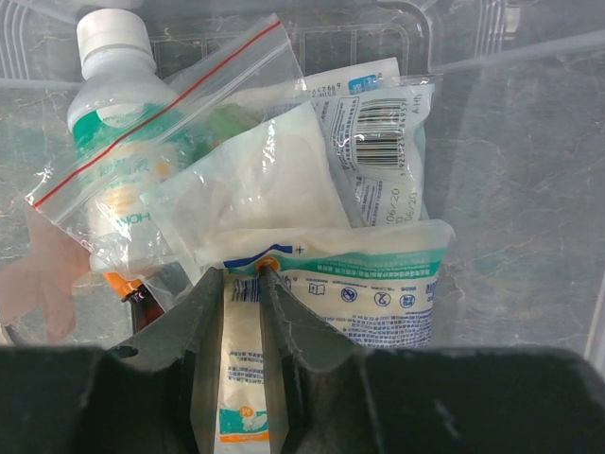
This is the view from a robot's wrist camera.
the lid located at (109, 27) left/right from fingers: 5.2cm left
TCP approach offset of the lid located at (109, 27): 8.0cm
